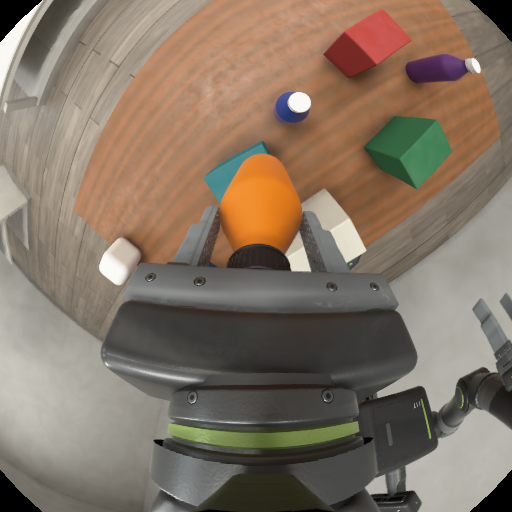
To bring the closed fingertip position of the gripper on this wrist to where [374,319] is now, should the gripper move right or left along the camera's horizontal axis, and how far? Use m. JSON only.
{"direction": "right", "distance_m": 0.038}

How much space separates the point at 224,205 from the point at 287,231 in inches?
2.04

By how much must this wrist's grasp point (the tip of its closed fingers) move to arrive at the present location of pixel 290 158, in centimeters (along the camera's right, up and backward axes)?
(8.6, 22.4, -31.6)

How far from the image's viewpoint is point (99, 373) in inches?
102.71

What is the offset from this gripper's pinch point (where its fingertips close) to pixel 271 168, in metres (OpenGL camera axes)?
(0.010, 0.047, -0.006)

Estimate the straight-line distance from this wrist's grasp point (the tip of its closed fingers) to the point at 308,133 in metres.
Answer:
0.412

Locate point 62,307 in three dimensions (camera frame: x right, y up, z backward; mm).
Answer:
(-3863, -1028, -2586)

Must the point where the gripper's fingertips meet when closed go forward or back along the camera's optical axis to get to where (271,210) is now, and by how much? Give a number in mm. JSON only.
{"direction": "back", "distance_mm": 41}

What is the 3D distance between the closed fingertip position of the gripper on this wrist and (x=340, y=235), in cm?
27.7

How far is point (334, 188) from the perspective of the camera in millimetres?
517

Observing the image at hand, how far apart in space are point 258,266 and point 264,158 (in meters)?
0.172

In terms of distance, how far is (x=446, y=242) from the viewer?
141.7 centimetres

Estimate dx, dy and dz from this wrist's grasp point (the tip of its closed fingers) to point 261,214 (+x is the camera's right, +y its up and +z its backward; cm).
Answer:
(-0.1, -0.6, 4.4)

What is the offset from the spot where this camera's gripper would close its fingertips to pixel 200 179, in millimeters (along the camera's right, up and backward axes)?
(-159, 183, -358)

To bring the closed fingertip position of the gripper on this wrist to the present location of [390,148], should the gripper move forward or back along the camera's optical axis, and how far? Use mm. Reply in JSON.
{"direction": "forward", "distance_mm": 168}

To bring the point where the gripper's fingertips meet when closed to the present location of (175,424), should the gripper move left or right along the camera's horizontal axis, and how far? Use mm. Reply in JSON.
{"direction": "left", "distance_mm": 25}

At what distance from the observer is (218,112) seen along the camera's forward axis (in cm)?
40.9

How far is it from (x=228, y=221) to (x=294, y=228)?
1.76 inches

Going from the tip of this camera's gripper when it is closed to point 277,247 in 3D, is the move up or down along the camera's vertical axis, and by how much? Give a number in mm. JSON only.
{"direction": "down", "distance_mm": 26}

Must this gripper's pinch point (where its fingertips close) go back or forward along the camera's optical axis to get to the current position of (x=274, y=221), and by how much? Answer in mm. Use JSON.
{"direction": "back", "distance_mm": 44}
